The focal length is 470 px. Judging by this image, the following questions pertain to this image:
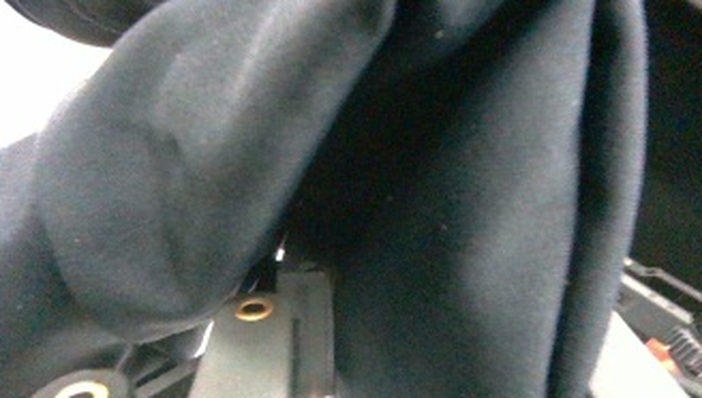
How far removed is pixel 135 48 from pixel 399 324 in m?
0.060

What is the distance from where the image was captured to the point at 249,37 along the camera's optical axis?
63 millimetres

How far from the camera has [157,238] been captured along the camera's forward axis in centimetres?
7.8

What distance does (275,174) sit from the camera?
0.222 ft

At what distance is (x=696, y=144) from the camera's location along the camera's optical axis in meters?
0.943

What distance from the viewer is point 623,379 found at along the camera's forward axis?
0.061 metres

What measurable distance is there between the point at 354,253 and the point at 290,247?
0.051 ft

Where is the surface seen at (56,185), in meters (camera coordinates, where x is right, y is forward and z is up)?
(-0.053, 0.083, 0.002)

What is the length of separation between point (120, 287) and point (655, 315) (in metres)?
0.264

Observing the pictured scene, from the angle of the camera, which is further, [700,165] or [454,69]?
[700,165]

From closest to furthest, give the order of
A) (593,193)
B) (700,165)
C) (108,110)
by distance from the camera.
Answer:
(593,193), (108,110), (700,165)

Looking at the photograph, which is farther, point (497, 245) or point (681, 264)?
point (681, 264)

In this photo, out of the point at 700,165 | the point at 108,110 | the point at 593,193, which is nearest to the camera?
the point at 593,193

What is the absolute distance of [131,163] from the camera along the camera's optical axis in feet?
0.254

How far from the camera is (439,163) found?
2.51 inches

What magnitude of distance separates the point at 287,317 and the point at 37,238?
0.055 m

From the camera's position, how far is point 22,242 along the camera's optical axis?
9.1 cm

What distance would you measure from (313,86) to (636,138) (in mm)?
40

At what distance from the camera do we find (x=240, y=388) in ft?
0.192

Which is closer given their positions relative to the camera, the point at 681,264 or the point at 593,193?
the point at 593,193

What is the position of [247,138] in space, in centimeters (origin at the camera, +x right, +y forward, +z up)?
(-1.4, 6.4, 0.8)

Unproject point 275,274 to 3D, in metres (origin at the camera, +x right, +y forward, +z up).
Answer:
(-0.014, 0.087, -0.014)
